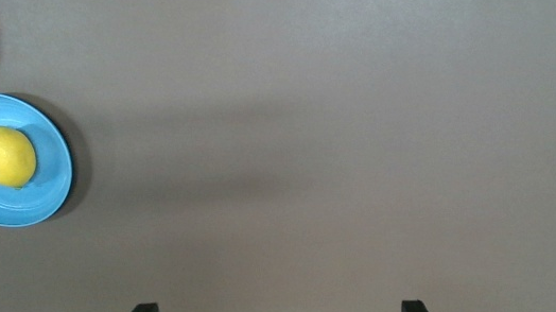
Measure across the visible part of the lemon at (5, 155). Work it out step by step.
Real size ≈ 7.6 cm
Edge pixels: (0, 183), (11, 128)
Apparent size = √((11 - 0)² + (183 - 128)²) = 56 px
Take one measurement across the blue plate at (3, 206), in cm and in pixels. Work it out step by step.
Real size ≈ 18.5 cm
Edge pixels: (19, 100), (19, 225)
Apparent size = 225 - 100 = 125 px
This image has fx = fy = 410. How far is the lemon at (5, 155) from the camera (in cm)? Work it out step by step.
Depth = focal length × real size / apparent size = 410 × 7.6 / 56 = 55.6 cm
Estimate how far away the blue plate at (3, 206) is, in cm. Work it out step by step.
Depth = focal length × real size / apparent size = 410 × 18.5 / 125 = 60.7 cm
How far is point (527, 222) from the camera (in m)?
0.620
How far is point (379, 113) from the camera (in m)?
0.579
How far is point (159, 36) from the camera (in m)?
0.555
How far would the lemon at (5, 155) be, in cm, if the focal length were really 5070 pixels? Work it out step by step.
Depth = focal length × real size / apparent size = 5070 × 7.6 / 56 = 688.1 cm
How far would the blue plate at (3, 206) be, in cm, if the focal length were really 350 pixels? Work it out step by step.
Depth = focal length × real size / apparent size = 350 × 18.5 / 125 = 51.8 cm
